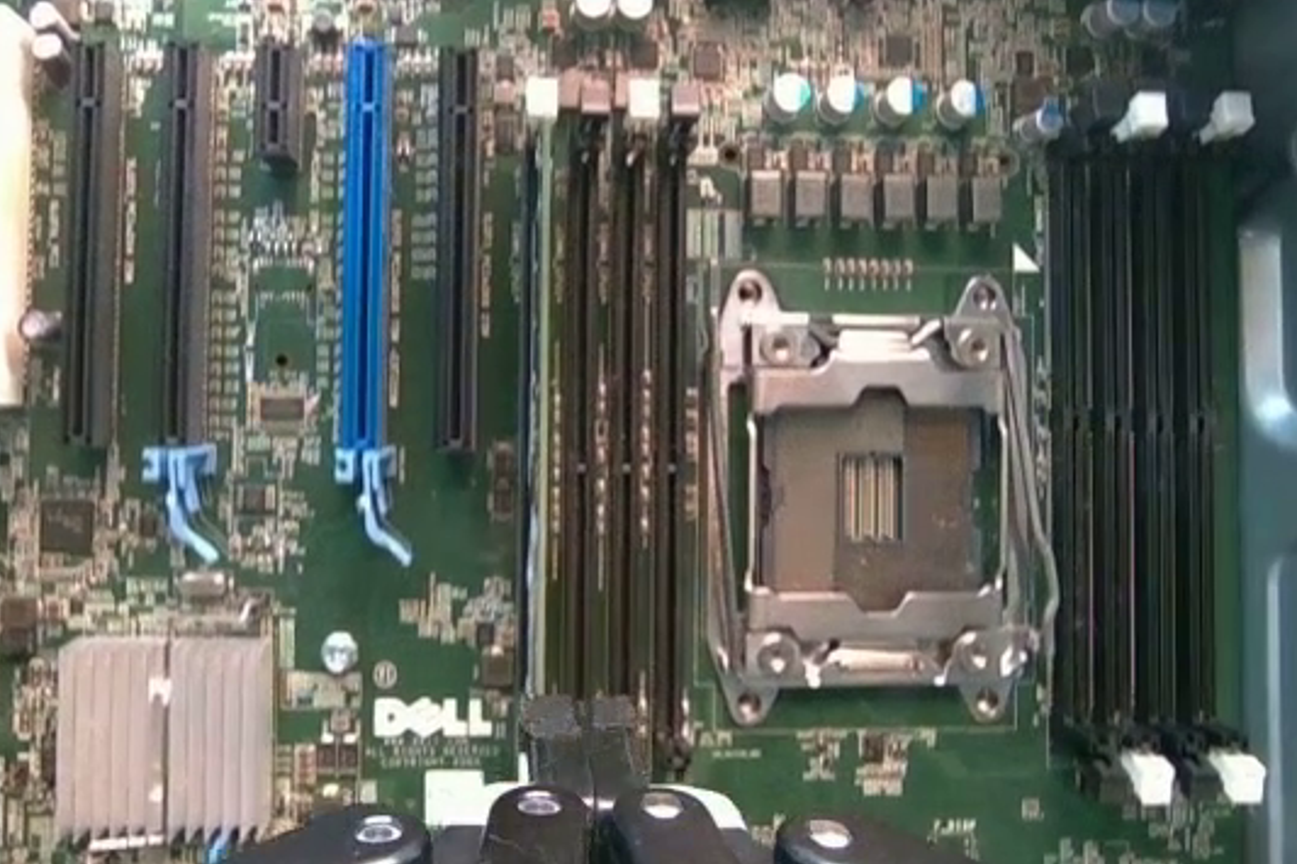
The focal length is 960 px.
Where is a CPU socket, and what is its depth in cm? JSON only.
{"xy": [874, 487], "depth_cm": 22.3}
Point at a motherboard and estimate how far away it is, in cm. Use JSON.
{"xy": [295, 390], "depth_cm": 22.0}
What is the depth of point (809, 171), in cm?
22.6
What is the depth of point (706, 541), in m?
0.221
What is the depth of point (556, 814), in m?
0.097
